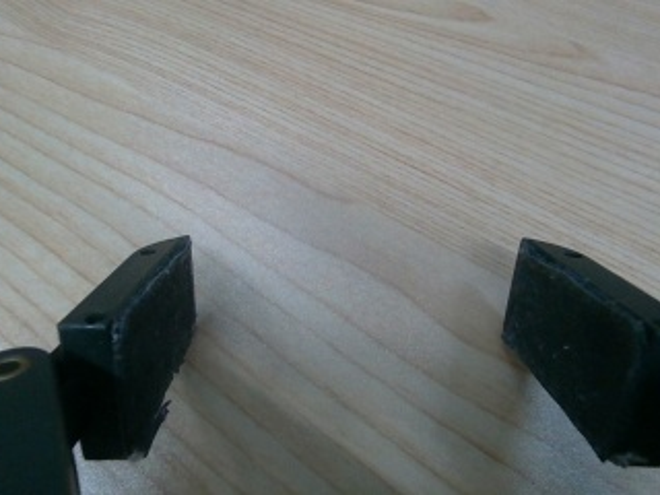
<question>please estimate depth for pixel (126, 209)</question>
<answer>118 mm</answer>
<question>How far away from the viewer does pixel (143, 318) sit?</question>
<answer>67 mm</answer>
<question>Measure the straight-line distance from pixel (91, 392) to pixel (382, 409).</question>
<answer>59 mm</answer>
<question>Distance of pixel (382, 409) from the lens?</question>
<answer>97 mm</answer>
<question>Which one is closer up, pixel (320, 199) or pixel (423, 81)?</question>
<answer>Pixel (320, 199)</answer>
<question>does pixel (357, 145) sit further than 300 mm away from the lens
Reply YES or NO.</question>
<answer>NO</answer>
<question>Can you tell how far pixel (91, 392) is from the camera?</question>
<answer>61 mm</answer>
